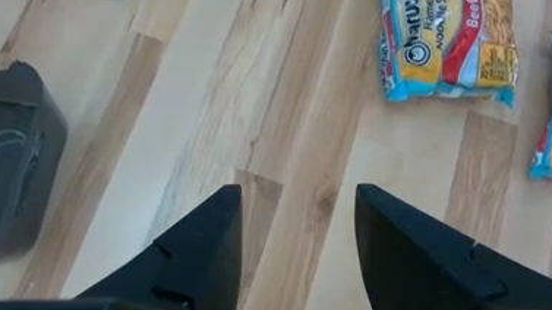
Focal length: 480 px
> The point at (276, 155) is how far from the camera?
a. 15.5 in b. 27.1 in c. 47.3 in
a. 15.5 in
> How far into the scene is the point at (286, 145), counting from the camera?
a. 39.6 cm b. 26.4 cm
a. 39.6 cm
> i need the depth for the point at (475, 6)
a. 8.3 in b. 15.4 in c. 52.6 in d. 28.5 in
b. 15.4 in
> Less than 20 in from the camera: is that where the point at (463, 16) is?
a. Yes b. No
a. Yes
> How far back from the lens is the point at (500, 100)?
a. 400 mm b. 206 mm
a. 400 mm
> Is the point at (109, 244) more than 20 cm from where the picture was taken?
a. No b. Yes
b. Yes
